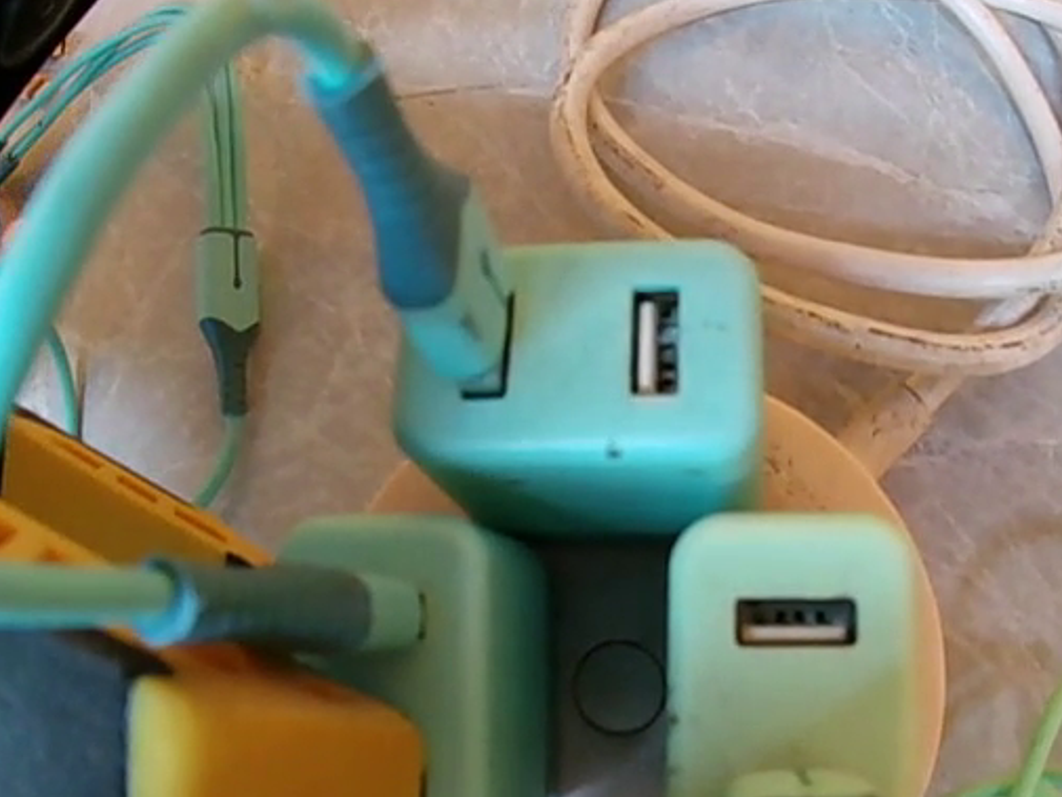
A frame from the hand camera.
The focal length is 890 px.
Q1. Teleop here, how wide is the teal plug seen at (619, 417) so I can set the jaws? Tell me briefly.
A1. The width of the teal plug seen at (619, 417) is 0.038m.

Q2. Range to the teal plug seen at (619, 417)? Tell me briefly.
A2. The depth of the teal plug seen at (619, 417) is 0.088m.

